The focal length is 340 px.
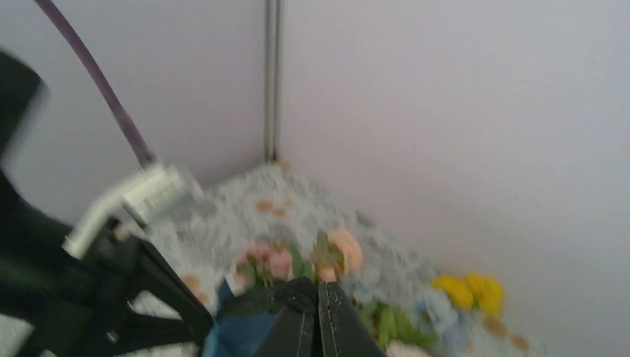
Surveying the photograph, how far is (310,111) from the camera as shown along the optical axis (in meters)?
0.750

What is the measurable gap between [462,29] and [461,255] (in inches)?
14.83

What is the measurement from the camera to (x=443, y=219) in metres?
0.598

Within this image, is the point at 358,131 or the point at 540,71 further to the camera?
the point at 358,131

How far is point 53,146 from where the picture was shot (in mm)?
540

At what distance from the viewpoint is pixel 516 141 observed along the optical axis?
460 mm

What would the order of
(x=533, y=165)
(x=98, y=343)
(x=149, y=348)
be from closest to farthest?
(x=98, y=343), (x=149, y=348), (x=533, y=165)

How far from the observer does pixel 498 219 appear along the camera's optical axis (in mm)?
523

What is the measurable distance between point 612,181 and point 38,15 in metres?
0.770

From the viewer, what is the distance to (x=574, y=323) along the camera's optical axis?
0.495 metres

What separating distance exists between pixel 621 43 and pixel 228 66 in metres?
0.616

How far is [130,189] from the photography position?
0.628 feet

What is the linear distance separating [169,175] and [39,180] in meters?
0.508

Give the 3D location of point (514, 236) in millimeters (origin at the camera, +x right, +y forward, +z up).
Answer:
(309, 513, -89)

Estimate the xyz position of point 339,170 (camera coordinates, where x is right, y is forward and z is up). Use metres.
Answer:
(0.056, 0.752, 0.018)

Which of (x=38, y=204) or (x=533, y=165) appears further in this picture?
(x=38, y=204)

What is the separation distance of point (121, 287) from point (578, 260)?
549 millimetres

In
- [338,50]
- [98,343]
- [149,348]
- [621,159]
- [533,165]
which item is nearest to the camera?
[98,343]

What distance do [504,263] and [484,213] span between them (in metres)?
0.090

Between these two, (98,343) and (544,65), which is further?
(544,65)

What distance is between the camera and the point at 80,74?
0.519 meters

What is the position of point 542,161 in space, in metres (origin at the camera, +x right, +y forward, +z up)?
(0.306, 0.445, 0.023)

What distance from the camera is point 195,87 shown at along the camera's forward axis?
2.181 feet
